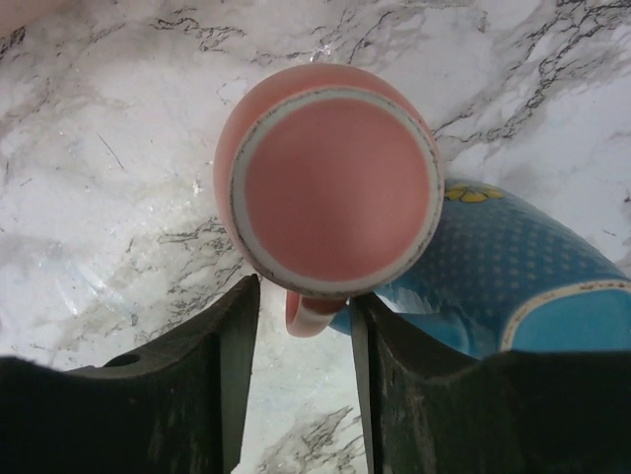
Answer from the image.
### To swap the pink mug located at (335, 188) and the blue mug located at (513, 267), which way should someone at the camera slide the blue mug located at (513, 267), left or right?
left

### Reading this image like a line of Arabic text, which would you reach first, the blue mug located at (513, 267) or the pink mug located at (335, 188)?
the blue mug

